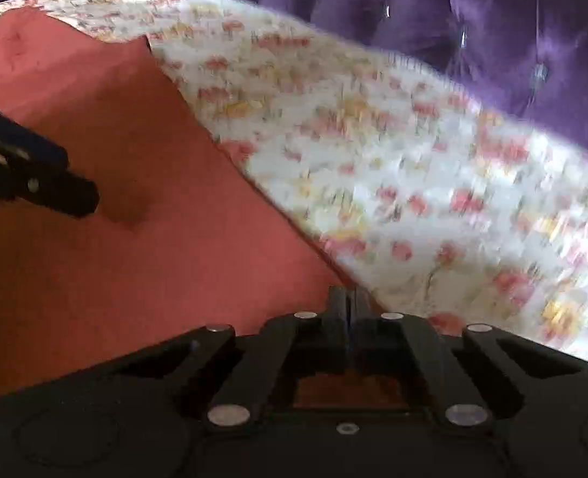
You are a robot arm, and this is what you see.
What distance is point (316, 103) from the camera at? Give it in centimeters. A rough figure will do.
30
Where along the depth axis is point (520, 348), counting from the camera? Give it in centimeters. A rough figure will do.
7
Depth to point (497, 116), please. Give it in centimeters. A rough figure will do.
33
